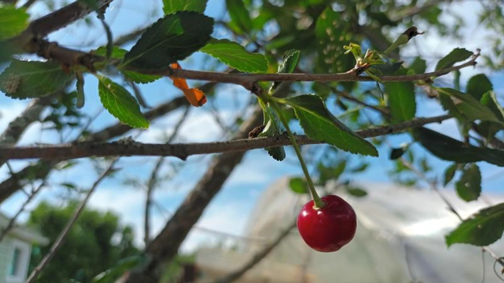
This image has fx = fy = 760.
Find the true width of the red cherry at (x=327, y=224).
Approx. 20 millimeters.
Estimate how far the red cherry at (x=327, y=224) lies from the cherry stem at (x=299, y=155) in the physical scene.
Approx. 26 millimeters.
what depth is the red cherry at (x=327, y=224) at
Approx. 261 millimeters.
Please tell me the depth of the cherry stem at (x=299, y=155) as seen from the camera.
Approx. 257 millimeters.
